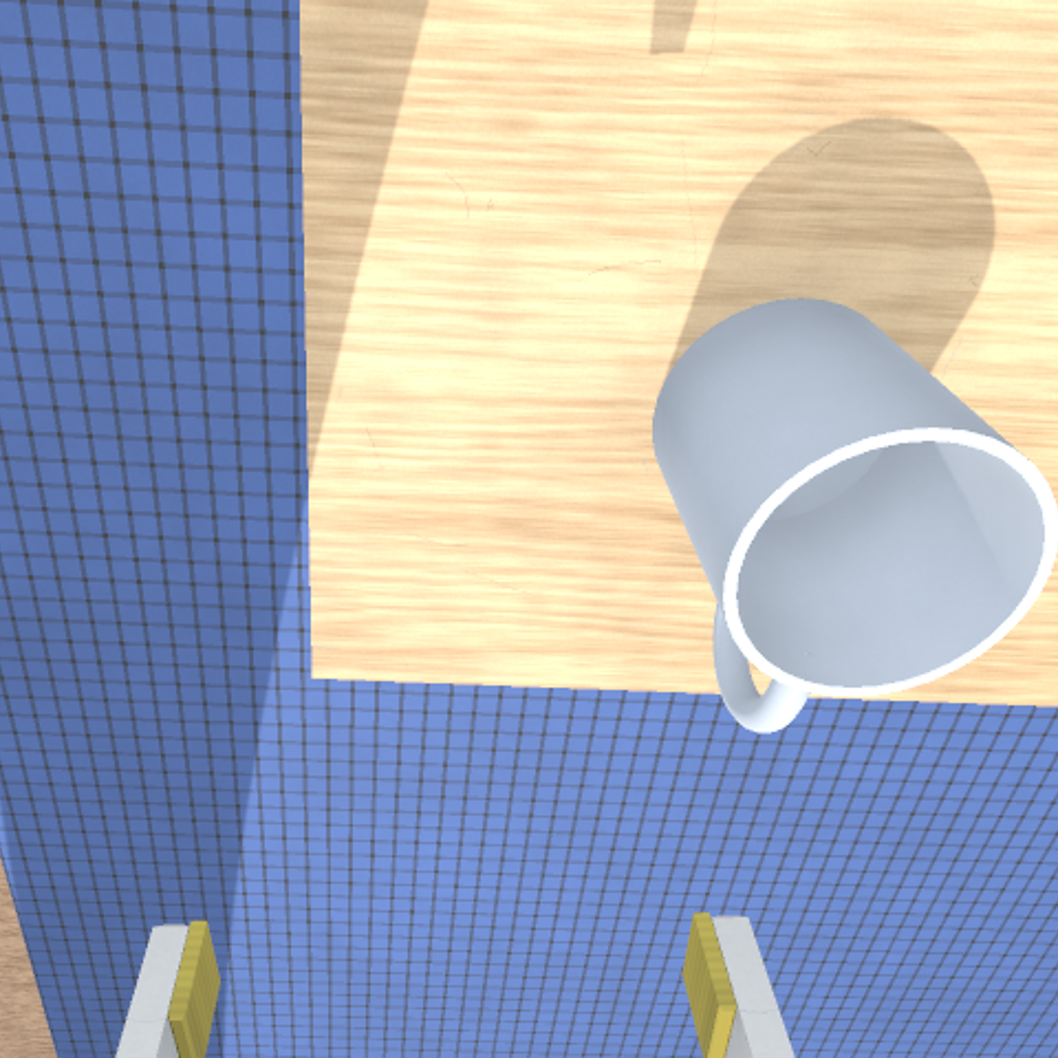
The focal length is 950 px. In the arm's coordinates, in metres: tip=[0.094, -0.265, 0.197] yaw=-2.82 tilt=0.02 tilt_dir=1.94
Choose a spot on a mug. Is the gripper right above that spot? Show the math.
Mug: pixel (862, 532)
Where the gripper would land: (438, 414)
Gap right in the picture ≈ 0.123 m
Gap up in the picture ≈ -0.029 m
Picture right, in the arm's axes = (cos(yaw), sin(yaw)) = (cos(-2.82), sin(-2.82)) = (-0.949, -0.316)
Picture up, in the arm's axes = (-sin(yaw), cos(yaw)) = (0.316, -0.949)
Move = gap right · picture right + gap up · picture up = 0.123 · (-0.949, -0.316) + (-0.029) · (0.316, -0.949) = (-0.126, -0.011) m
Goal = tip + move = (0.094, -0.265) + (-0.126, -0.011) = (-0.032, -0.276) m
Length of the move = √((-0.126)² + (-0.011)²) = 0.126 m
Lined up (within 0.02 m)? 0.126 ≥ 0.02, so no
